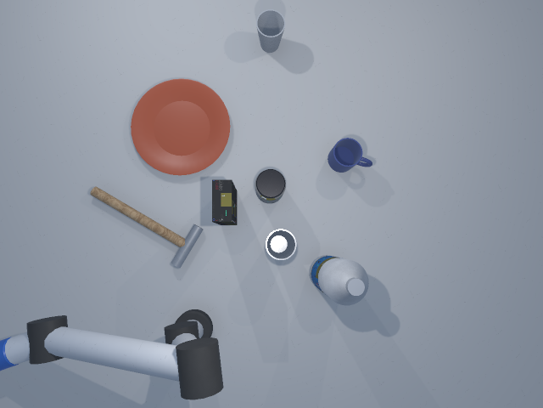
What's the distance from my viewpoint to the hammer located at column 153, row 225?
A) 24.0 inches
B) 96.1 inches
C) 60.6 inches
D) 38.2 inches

D

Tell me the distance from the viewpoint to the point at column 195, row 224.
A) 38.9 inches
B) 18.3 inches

A

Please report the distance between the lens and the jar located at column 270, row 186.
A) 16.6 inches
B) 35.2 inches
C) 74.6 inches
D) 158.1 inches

B

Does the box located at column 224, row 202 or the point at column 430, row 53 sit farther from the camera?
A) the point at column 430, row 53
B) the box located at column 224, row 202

A

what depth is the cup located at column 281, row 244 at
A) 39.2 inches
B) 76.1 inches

A

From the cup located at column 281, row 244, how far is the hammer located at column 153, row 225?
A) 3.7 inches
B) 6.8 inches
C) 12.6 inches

C

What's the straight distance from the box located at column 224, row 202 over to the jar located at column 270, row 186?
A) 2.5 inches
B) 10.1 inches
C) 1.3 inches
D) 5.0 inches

D

